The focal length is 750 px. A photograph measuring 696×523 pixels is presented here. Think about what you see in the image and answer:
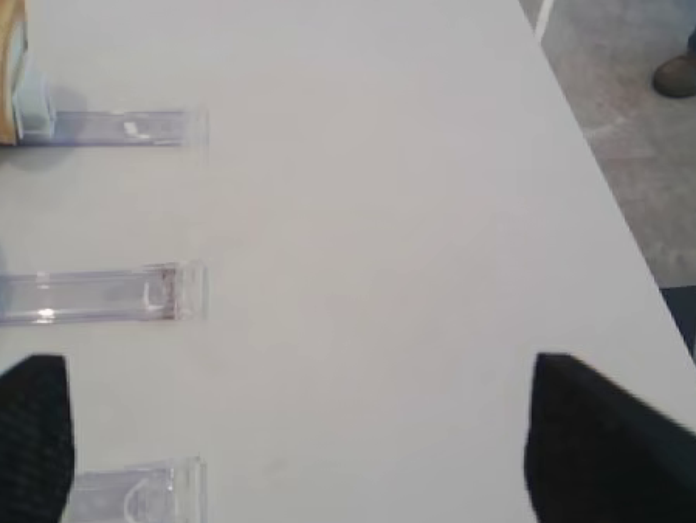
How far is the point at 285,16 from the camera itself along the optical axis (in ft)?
2.088

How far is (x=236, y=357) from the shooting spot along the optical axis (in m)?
0.414

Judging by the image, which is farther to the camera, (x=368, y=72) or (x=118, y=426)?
(x=368, y=72)

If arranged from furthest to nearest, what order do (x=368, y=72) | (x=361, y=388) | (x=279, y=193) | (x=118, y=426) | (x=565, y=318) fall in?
(x=368, y=72) > (x=279, y=193) > (x=565, y=318) > (x=361, y=388) > (x=118, y=426)

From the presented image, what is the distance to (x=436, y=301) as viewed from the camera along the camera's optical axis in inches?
17.79

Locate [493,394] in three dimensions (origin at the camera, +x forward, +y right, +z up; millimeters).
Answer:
(415, 78, -72)

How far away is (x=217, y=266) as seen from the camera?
453 mm

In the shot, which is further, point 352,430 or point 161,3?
point 161,3

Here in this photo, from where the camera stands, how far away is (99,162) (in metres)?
0.502

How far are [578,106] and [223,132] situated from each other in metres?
1.650

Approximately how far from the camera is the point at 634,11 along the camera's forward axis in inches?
91.88

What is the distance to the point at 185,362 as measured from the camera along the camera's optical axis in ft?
1.339

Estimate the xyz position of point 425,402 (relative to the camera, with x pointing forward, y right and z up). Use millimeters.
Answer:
(407, 41, -75)

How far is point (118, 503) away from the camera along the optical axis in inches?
13.98

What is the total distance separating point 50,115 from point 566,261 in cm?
35.5

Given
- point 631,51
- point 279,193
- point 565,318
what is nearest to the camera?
point 565,318

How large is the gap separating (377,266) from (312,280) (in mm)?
42

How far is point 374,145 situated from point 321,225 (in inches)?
3.51

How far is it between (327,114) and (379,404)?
24.1 centimetres

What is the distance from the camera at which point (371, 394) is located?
40.7 cm

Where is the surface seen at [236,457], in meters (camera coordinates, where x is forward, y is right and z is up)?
(0.376, -0.056, -0.097)

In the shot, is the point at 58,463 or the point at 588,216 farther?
the point at 588,216

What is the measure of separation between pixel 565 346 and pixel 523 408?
5.1 cm
